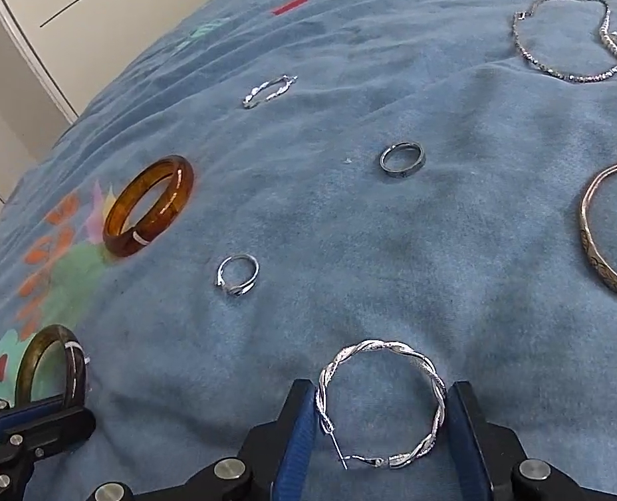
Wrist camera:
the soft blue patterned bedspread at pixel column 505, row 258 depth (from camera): 127 mm
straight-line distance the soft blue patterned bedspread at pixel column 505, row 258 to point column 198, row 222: 155 mm
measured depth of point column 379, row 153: 186 mm
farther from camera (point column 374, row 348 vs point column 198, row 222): point column 198, row 222
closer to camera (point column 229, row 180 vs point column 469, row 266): point column 469, row 266
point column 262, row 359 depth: 147 mm
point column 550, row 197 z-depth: 132 mm
